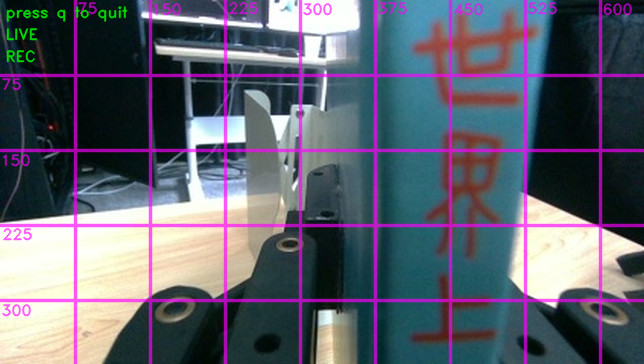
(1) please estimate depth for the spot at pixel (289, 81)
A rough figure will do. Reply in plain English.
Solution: The distance from the camera to the spot at pixel (289, 81) is 6 feet.
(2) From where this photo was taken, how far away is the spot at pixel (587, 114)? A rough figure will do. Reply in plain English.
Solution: The photo places the spot at pixel (587, 114) at a depth of 4 feet.
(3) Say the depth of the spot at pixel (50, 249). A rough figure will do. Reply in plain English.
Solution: The spot at pixel (50, 249) appears at a camera distance of 1 foot.
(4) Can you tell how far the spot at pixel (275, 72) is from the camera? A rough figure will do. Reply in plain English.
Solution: The depth at the spot at pixel (275, 72) is 6 feet.
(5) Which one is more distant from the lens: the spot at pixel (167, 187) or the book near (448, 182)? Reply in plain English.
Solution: Of the two, the spot at pixel (167, 187) and the book near (448, 182), the farther is the spot at pixel (167, 187).
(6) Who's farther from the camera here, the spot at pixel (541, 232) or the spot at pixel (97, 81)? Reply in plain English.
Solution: Of the spot at pixel (541, 232) and the spot at pixel (97, 81), the camera is farther from the spot at pixel (97, 81).
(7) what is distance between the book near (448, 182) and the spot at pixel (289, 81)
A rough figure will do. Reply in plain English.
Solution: The real-world distance between the book near (448, 182) and the spot at pixel (289, 81) is approximately 7 feet.
